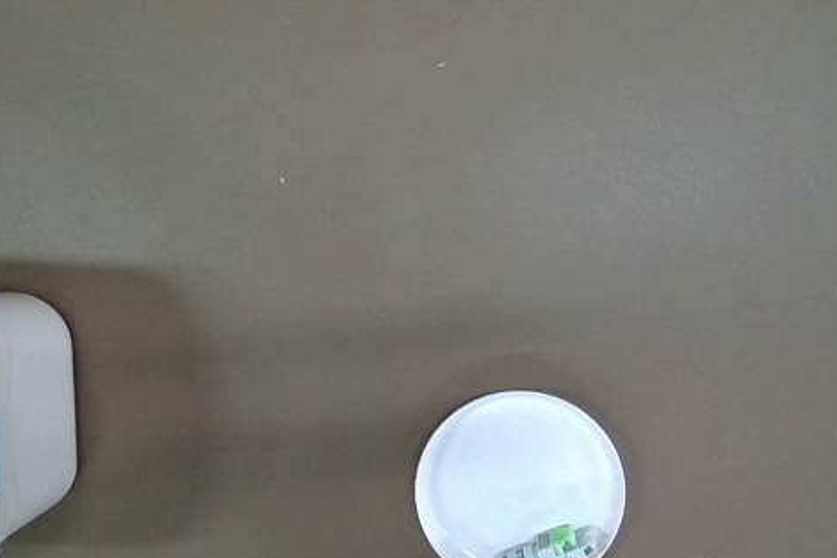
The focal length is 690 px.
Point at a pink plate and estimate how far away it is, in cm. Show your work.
Pixel: (492, 489)
Edges: (415, 492), (625, 492)
Span in the image = 625 − 415 = 210 px
Physical span ≈ 18.6 cm
Depth = focal length × physical span / span in the image = 690 × 18.6 / 210 = 61.1 cm
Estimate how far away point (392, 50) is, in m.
0.57
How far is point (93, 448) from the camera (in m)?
0.62
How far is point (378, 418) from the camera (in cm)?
61.5
